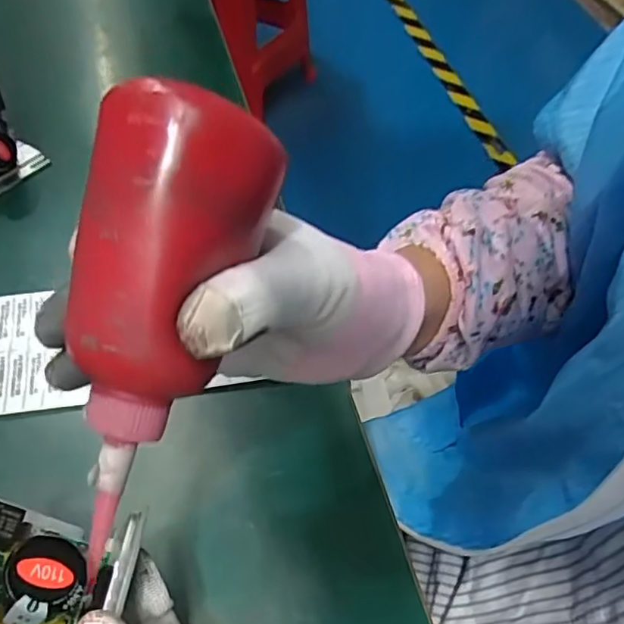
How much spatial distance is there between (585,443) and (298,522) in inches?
5.62

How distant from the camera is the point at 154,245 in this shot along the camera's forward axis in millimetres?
184

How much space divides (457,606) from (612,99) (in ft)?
0.913

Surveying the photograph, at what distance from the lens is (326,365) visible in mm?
270

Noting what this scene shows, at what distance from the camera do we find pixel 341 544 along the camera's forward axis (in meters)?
0.300

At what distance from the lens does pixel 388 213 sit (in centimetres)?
219.6

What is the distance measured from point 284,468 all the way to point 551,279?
17.6 cm

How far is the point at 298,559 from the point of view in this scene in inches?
11.50

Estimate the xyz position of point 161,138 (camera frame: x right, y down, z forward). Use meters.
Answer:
(-0.046, -0.049, 0.184)

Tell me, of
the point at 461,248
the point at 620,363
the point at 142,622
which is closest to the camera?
the point at 142,622

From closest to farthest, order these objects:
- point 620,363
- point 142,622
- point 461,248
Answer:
point 142,622, point 620,363, point 461,248

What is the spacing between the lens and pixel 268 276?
0.212 meters

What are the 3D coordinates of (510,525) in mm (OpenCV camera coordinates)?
(109, 121, 325)

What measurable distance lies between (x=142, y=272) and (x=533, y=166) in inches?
10.74

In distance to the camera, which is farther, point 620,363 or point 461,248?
point 461,248

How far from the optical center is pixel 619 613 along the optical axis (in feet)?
0.823

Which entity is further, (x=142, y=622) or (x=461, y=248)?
(x=461, y=248)

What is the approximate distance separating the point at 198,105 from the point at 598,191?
7.77 inches

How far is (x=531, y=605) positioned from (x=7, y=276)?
1.347ft

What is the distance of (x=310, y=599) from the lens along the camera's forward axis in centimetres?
27.8

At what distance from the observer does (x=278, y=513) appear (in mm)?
311

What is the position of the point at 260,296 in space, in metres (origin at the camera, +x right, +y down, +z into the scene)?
(-0.019, -0.004, 0.204)
